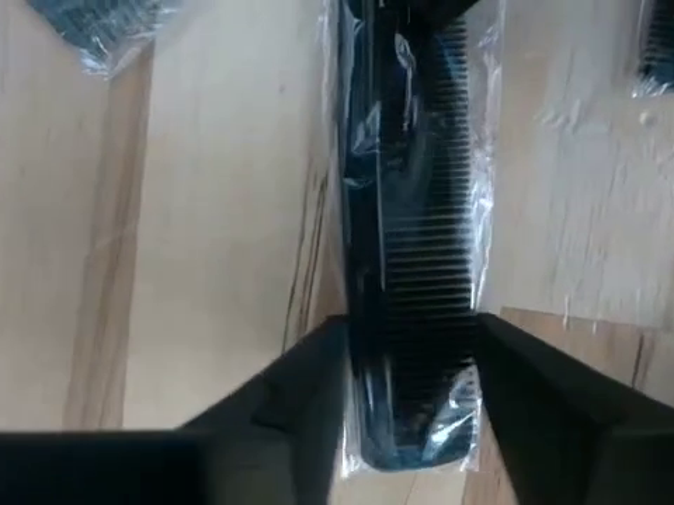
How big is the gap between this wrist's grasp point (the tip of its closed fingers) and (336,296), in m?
0.02

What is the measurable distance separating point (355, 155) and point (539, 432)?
0.205 feet

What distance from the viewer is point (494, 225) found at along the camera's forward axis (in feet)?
0.35

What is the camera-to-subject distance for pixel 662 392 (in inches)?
4.25

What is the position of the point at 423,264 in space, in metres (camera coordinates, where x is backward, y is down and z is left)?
(-0.096, 0.003, -0.019)

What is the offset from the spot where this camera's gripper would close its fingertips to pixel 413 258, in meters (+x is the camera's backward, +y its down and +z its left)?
(0.012, -0.017, 0.003)

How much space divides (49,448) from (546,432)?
0.07 meters

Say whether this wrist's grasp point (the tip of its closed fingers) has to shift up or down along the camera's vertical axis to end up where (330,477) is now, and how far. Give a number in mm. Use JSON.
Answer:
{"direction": "down", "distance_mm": 24}

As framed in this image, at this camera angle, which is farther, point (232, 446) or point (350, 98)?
point (350, 98)

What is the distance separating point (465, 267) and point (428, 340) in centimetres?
1.8

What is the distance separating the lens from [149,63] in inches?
4.35

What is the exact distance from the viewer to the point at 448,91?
0.305ft

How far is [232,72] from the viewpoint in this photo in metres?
0.11

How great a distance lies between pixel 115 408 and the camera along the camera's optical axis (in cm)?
12.1

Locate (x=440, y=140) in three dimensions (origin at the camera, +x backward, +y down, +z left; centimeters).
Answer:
(-9.4, -2.3, -2.2)

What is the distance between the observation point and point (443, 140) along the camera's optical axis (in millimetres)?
94

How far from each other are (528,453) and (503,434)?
0.036 feet

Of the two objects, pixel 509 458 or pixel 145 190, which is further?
pixel 145 190

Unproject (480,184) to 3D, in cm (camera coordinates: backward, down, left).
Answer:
(-10.5, -1.6, -3.4)

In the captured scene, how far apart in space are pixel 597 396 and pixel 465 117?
6.0cm

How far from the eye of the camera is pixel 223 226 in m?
0.11

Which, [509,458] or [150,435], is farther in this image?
[509,458]

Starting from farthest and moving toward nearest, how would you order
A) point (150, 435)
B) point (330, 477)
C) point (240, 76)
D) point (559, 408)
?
1. point (240, 76)
2. point (330, 477)
3. point (559, 408)
4. point (150, 435)

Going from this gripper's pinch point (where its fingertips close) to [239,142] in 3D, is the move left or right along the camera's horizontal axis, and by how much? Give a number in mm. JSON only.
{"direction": "left", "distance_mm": 43}

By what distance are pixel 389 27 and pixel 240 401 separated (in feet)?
0.25

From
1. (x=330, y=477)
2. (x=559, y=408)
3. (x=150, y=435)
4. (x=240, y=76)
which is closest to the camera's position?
(x=150, y=435)

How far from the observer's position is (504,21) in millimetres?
101
